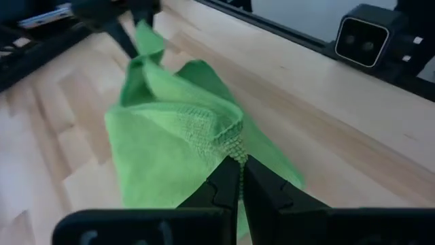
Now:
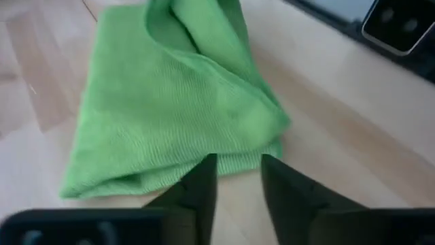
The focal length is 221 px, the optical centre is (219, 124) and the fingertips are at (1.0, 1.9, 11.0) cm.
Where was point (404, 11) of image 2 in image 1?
[361, 37]
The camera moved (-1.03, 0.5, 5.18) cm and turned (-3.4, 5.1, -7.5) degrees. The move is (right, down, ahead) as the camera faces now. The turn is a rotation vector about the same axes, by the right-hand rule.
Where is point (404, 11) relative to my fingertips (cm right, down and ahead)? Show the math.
Same point in image 1: (361, 37)
Lens distortion: small
Without the rotation = (361, 37) rotated by (3.4, -5.1, 7.5) degrees = (348, 44)
Shift in x = 348 − 404 = -56 px
Pixels from centre = 348 − 219 = 129 px
Depth = (focal length × move right − pixels from centre × move ahead) ÷ shift = (221 × (-1.03) − 129 × 5.18) ÷ (-56) = (-227.63 − 668.22) ÷ (-56) = -895.85 ÷ (-56) = 16.0 cm
Right of the camera ≈ 13.6 cm
Down from the camera ≈ -8.3 cm
Offset = (right, down, depth) − fingertips = (13.6, -8.3, 16.0) − (1.0, 1.9, 11.0) = (12.6, -10.2, 5.0) cm
If I closed now, would that point be between the fingertips? no
